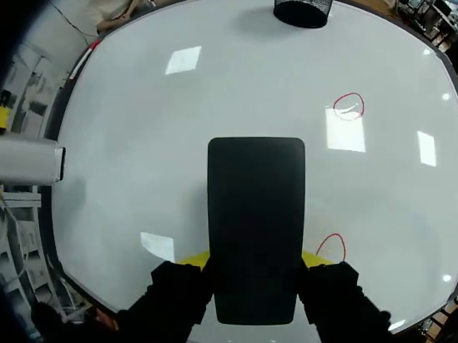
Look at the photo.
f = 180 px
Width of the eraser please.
About 48 millimetres, judging by the image.
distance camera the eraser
It's about 86 millimetres away.
